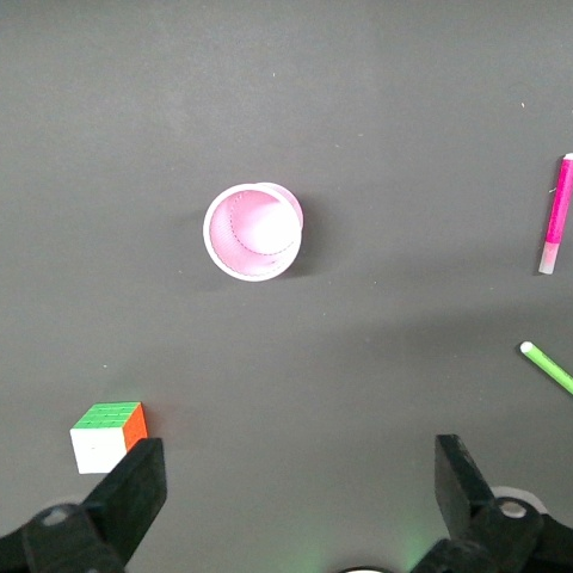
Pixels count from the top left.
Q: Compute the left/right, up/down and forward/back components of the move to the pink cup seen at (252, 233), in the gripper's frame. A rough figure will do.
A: It's 8 cm left, 10 cm up and 37 cm forward.
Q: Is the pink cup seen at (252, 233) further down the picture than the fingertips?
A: No.
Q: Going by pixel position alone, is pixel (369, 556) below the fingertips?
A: Yes.
